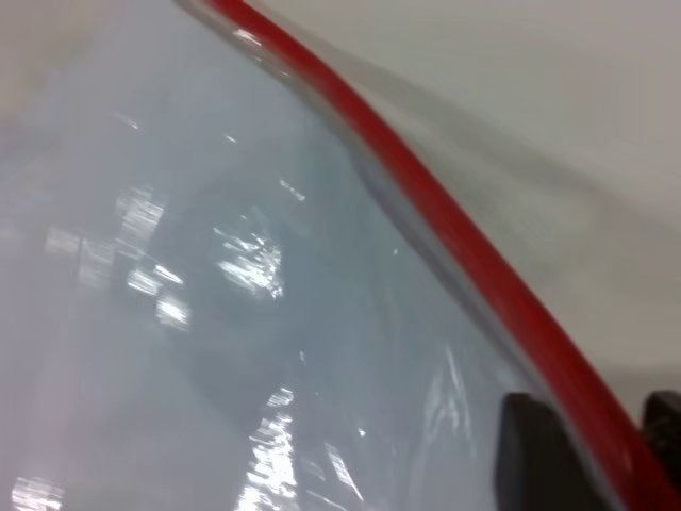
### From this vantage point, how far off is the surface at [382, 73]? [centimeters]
~24.0 cm

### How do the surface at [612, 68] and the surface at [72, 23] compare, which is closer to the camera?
the surface at [612, 68]

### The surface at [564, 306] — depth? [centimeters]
~20.1 cm

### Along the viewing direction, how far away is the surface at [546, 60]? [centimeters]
~22.3 cm

